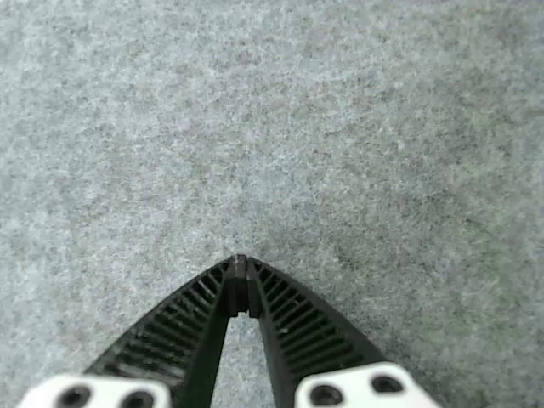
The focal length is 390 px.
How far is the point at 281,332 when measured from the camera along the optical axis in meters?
0.091

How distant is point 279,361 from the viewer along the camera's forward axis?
83mm

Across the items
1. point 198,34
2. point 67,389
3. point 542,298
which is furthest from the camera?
point 198,34

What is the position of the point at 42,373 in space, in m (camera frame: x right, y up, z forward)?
(-0.080, -0.063, 0.140)

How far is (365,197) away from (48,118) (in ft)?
0.398

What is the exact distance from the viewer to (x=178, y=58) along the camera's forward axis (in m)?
0.141

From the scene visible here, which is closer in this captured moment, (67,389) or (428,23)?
(67,389)

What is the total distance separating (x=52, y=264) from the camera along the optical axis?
0.143m

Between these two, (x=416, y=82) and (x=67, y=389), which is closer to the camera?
(x=67, y=389)

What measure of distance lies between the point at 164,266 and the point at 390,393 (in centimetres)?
8.7

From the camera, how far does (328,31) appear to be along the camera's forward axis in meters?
0.133

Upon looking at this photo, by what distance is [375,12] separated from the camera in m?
0.131

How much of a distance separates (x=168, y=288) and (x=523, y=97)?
131 mm

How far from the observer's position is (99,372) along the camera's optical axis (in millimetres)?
78

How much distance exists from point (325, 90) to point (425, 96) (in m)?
0.032

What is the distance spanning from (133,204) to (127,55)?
0.056 m

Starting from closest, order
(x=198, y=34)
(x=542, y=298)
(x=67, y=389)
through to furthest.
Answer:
(x=67, y=389) → (x=542, y=298) → (x=198, y=34)

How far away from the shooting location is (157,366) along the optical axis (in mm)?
81

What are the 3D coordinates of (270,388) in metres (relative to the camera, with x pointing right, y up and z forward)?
(0.003, -0.063, 0.130)

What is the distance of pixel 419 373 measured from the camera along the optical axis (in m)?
0.120

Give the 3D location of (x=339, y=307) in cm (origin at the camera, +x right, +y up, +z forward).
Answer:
(2.5, -3.5, 12.6)

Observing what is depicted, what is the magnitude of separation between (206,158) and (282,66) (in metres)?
0.041
